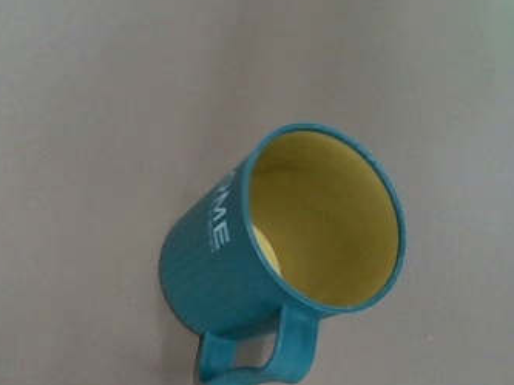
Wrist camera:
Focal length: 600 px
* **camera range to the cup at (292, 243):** 30.5cm
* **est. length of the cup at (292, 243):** 11.6cm
